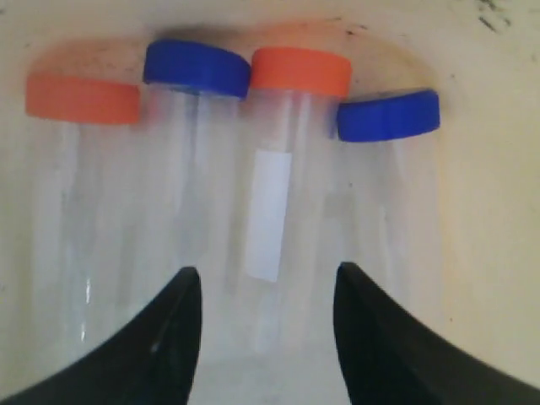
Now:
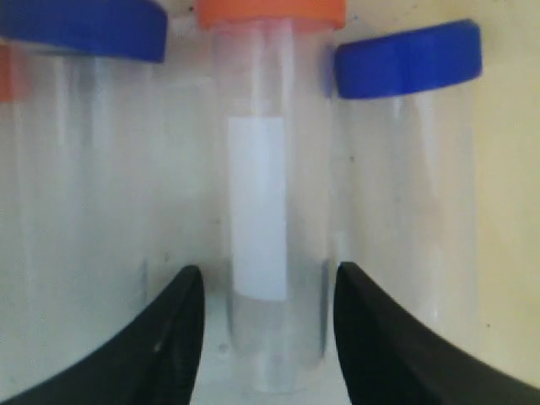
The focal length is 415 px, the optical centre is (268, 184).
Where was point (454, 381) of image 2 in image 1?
on the gripper
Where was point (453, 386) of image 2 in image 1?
on the gripper
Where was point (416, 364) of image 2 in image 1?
on the gripper
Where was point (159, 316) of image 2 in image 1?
on the gripper
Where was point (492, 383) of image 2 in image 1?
on the gripper
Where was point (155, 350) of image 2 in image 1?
on the gripper
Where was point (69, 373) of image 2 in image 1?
on the gripper
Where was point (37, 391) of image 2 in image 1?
on the gripper
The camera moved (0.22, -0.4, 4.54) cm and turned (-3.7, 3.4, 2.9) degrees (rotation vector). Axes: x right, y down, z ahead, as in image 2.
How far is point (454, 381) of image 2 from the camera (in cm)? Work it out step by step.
In image 1: it moves with the camera, so can't triangulate
Estimated depth ≈ 6.3 cm
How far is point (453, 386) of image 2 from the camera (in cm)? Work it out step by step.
In image 1: it moves with the camera, so can't triangulate
Estimated depth ≈ 6.2 cm
